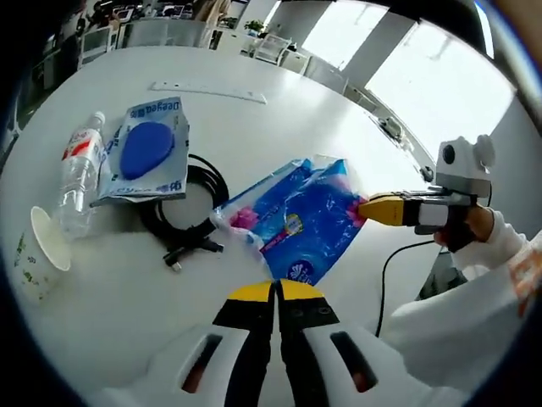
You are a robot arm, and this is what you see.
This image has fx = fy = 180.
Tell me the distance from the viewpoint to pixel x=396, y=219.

0.143 metres

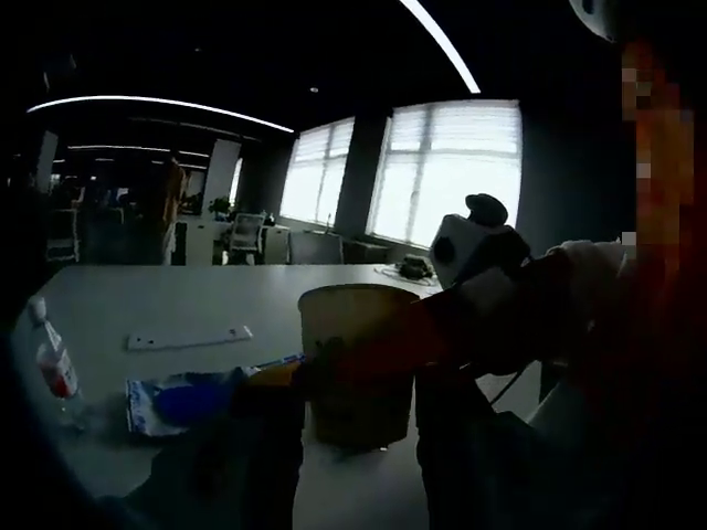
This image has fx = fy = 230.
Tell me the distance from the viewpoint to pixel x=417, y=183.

2.561 metres

